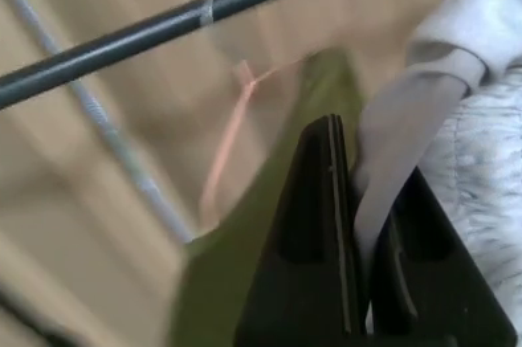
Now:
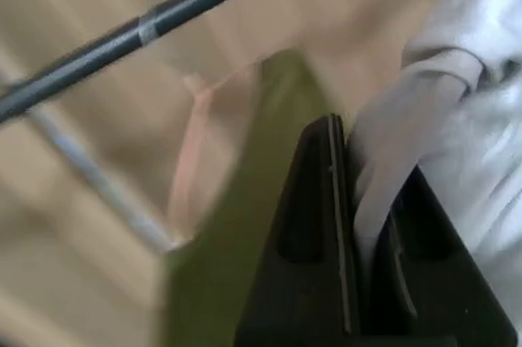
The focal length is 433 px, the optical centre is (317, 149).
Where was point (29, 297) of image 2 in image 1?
[39, 256]
